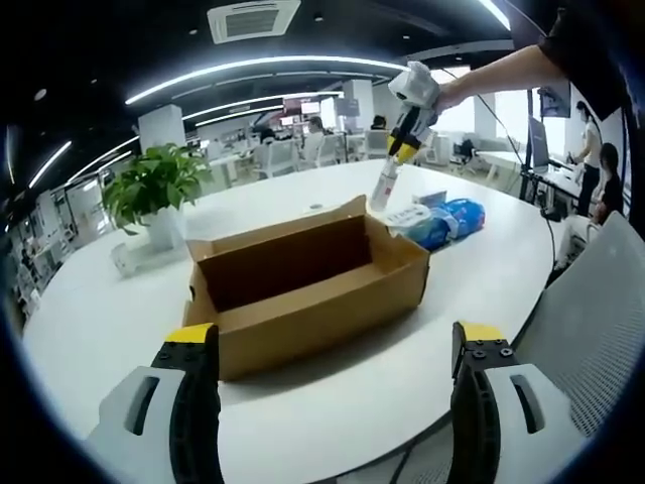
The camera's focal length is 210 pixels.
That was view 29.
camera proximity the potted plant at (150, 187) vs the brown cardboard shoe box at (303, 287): the brown cardboard shoe box
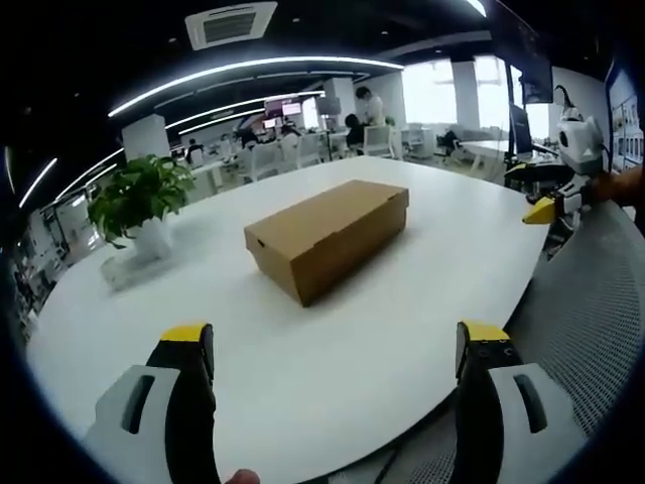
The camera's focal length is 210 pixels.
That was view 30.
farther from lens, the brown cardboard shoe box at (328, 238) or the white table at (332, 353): the brown cardboard shoe box
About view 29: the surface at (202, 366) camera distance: 6.3 cm
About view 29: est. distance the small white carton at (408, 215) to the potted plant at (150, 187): 62.2 cm
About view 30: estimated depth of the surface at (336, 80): 555.0 cm
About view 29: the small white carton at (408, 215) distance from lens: 39.0 cm
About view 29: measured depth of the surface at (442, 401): 15.1 cm
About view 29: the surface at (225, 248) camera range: 42.4 cm
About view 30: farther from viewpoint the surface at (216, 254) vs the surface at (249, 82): the surface at (249, 82)
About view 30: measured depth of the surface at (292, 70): 444.2 cm
